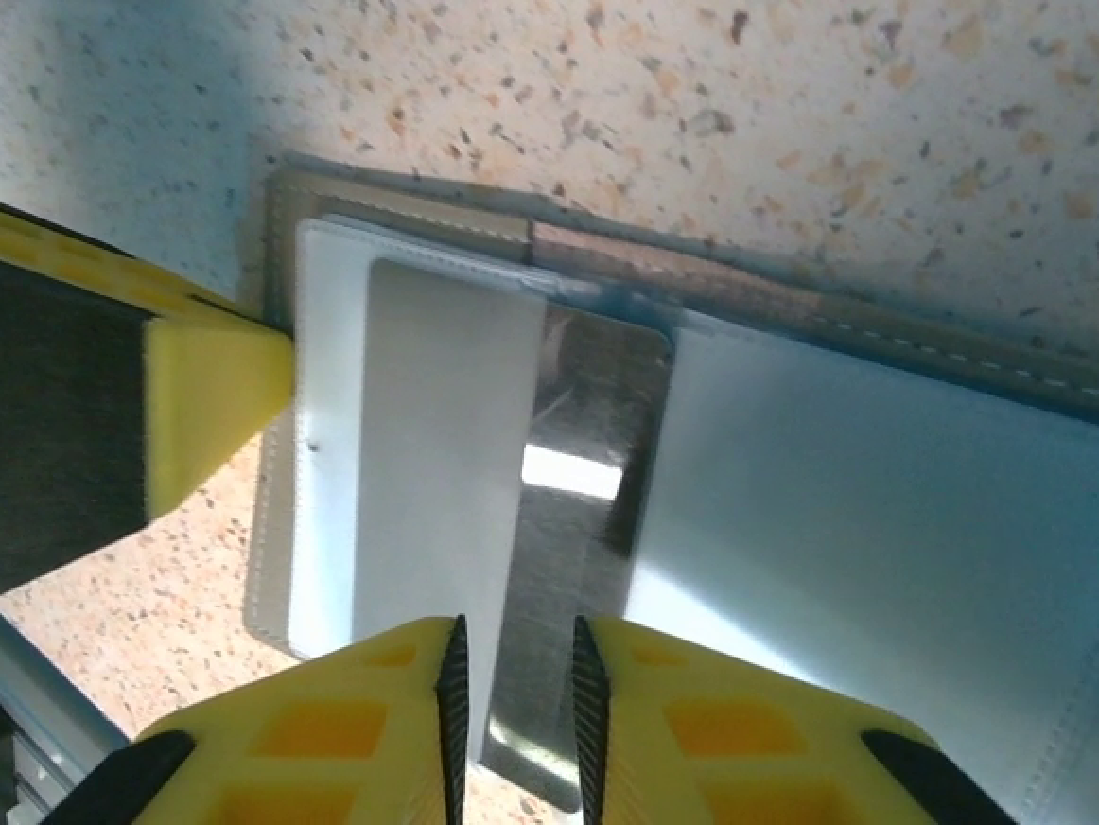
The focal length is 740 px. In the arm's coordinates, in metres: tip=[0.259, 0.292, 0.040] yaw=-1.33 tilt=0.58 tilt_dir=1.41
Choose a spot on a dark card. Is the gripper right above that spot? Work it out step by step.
Dark card: pixel (583, 487)
Spot straight below the gripper: (623, 549)
Offset right in the image ≈ -0.007 m
Offset up in the image ≈ 0.009 m
Image right, in the arm's axes = (cos(yaw), sin(yaw)) = (cos(-1.33), sin(-1.33)) = (0.238, -0.971)
Image up, in the arm's axes = (-sin(yaw), cos(yaw)) = (0.971, 0.238)
Move = offset right * image right + offset up * image up = -0.007 * (0.238, -0.971) + 0.009 * (0.971, 0.238) = (0.007, 0.009) m
New position = tip + move = (0.259, 0.292) + (0.007, 0.009) = (0.266, 0.301) m
Distance to move = sqrt(0.007^2 + 0.009^2) = 0.011 m
Lined up (within 0.02 m)? 0.011 < 0.02, so yes
